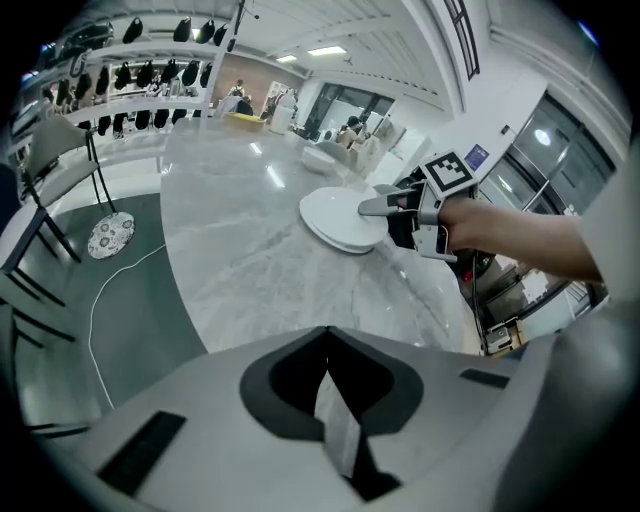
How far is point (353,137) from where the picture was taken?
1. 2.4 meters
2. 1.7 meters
1

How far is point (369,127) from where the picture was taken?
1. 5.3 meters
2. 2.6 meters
2

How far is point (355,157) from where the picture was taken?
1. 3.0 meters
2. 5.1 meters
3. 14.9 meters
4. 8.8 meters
1

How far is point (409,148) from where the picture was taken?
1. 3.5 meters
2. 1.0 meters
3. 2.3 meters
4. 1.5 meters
3

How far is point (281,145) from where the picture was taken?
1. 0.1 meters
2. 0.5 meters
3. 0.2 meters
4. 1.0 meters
2

